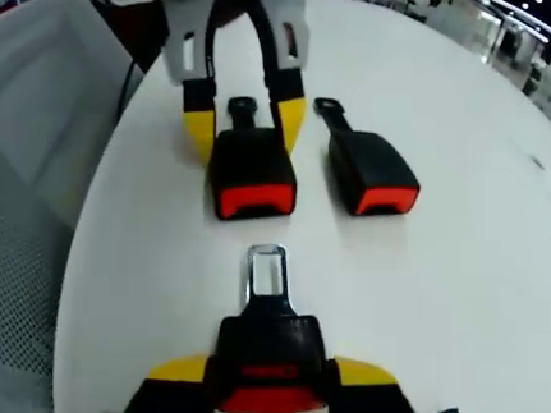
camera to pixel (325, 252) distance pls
16.0 centimeters from the camera.
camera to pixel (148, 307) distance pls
13.1 centimeters from the camera.
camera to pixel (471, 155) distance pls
25.3 centimeters from the camera.
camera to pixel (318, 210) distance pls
18.1 centimeters from the camera.
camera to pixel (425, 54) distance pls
53.4 centimeters from the camera.
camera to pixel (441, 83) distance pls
39.7 centimeters from the camera.
